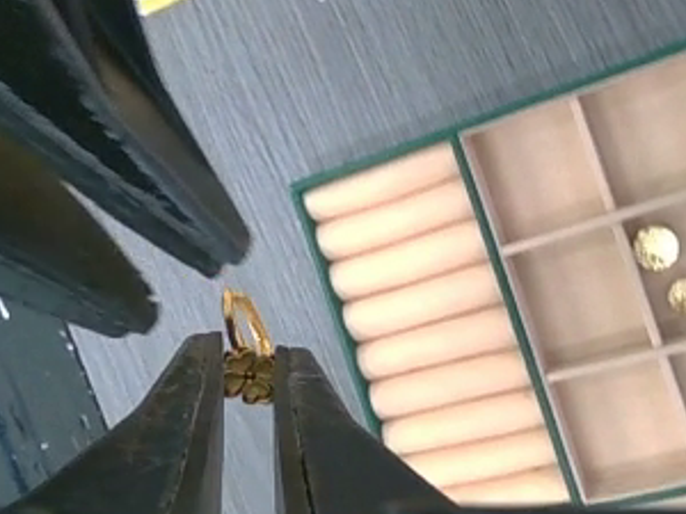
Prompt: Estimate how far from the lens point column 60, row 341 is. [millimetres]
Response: 418

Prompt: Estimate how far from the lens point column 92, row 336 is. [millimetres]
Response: 412

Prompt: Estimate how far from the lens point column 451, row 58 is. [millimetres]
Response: 351

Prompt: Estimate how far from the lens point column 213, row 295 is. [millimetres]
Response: 392

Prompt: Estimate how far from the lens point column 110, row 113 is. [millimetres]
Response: 102

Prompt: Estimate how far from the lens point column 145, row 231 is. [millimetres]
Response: 119

